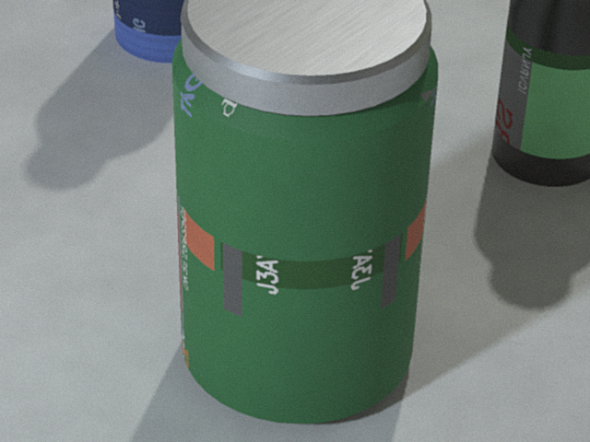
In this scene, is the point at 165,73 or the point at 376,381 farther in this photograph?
the point at 165,73

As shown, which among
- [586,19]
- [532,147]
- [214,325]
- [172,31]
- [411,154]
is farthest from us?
[172,31]

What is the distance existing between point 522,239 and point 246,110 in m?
0.198

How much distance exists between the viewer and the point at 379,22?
0.482 meters

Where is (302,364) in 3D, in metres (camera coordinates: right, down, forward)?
(0.003, 0.048, 0.526)

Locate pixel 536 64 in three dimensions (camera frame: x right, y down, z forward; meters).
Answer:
(0.096, -0.063, 0.628)

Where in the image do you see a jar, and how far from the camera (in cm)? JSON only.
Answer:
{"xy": [301, 199], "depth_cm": 48.1}

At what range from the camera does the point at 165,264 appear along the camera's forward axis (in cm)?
61.8

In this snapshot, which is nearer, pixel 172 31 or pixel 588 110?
pixel 588 110

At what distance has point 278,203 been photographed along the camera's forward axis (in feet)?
1.586

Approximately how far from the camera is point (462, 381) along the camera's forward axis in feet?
1.872

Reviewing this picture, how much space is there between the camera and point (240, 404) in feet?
1.789

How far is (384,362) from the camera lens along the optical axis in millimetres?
543

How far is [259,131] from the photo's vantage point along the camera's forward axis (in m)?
0.469

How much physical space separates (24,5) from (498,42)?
231 mm

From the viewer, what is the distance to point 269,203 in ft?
1.589

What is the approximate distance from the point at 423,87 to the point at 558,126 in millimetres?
169

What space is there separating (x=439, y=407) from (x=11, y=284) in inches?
6.80
